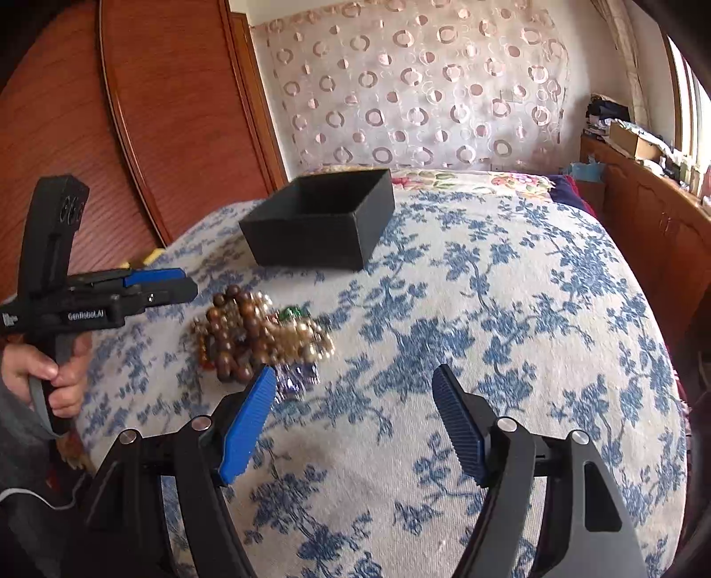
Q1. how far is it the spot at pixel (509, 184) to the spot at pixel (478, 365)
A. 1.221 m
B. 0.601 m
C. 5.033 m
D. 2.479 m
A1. A

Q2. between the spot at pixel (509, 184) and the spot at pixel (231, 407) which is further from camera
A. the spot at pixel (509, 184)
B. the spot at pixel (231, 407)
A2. A

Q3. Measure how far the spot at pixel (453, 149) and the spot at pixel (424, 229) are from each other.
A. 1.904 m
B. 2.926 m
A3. A

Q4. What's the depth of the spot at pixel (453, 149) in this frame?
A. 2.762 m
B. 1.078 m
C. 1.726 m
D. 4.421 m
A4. C

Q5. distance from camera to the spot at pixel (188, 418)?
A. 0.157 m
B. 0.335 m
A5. A

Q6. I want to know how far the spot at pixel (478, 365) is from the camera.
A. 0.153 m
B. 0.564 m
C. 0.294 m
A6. A

